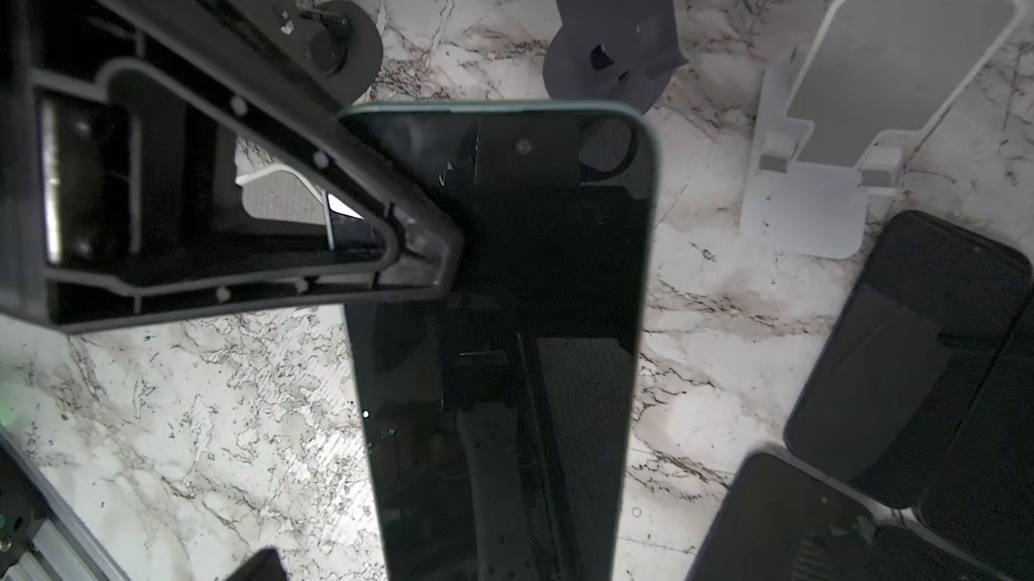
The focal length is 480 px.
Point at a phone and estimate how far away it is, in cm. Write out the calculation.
Position in the image: (498, 370)
Edge pixels: (353, 359), (635, 356)
Span in pixels = sqrt((635 - 353)**2 + (359 - 356)**2) = 282 px
True span ~ 7.0 cm
Depth = focal length * true span / span in pixels = 480 * 7.0 / 282 = 11.9 cm
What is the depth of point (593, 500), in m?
0.129
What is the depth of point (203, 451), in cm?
36.0
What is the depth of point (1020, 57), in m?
0.276
